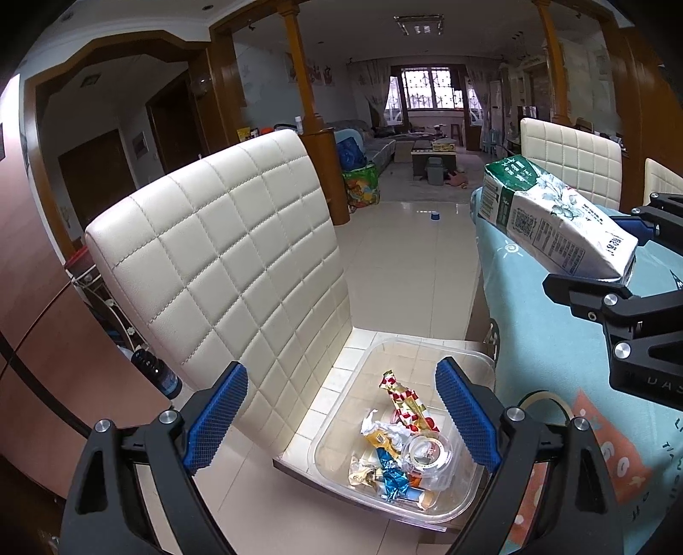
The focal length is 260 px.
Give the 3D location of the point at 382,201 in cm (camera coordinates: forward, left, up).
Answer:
(266.1, -43.4, 94.7)

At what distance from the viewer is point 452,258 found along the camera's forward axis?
5.434 feet

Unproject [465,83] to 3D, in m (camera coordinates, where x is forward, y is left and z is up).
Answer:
(3.714, -2.554, 4.290)

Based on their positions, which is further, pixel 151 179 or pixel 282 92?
pixel 151 179

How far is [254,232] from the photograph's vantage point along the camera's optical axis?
356 mm

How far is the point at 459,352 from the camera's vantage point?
38.3 centimetres

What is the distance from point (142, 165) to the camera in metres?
2.500

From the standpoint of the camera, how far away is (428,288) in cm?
146.7

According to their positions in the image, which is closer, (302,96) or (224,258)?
(224,258)

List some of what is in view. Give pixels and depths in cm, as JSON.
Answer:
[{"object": "cream quilted chair", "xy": [222, 238], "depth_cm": 30.9}, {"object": "teal tabletop", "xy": [533, 341], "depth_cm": 21.1}]

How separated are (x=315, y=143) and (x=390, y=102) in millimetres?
4142

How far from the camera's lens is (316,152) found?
1.950m

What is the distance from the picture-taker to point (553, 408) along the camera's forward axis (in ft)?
0.491

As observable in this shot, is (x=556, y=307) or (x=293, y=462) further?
(x=293, y=462)

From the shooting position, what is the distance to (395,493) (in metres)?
0.328

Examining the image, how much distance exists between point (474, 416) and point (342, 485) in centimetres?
27.3

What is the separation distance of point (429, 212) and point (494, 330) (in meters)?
2.195

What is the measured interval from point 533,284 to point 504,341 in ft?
0.287
